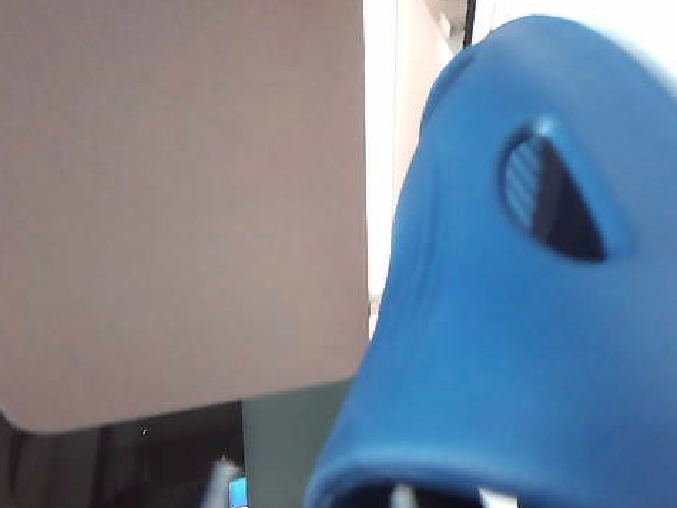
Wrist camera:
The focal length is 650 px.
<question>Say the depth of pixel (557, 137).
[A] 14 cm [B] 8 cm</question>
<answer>[A] 14 cm</answer>
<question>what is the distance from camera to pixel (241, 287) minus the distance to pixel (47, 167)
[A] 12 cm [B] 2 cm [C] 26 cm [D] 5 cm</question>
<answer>[A] 12 cm</answer>
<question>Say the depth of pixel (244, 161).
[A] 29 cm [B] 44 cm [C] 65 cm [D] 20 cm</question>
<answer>[B] 44 cm</answer>
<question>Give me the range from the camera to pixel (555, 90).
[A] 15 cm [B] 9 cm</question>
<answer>[A] 15 cm</answer>
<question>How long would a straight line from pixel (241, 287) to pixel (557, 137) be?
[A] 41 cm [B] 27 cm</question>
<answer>[A] 41 cm</answer>
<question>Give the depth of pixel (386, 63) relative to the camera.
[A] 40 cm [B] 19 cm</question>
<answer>[A] 40 cm</answer>
